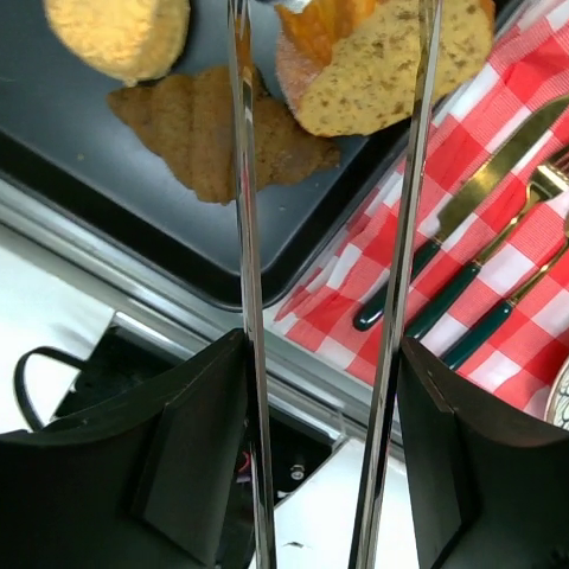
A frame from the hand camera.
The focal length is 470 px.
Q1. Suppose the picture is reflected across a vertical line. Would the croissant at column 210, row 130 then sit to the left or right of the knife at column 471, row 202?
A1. right

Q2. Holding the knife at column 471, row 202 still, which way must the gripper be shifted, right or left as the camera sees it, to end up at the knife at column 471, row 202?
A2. right

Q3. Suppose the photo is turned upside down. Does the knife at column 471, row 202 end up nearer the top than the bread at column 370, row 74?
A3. yes

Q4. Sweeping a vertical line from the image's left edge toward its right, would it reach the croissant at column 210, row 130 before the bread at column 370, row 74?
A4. yes

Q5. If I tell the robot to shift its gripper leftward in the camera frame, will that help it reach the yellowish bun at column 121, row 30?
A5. yes

